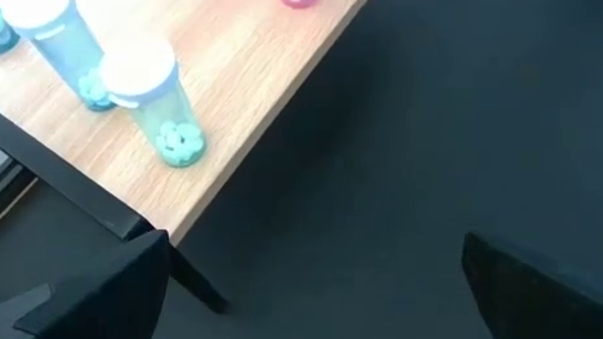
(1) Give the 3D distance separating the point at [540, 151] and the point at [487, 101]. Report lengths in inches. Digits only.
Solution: 2.4
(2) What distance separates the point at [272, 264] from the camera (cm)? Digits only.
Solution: 31.7
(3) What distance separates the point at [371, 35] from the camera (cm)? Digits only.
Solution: 41.4
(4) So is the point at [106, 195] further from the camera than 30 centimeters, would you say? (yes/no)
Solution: no
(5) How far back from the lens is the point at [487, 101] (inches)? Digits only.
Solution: 14.9
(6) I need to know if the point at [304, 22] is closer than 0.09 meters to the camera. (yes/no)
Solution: no
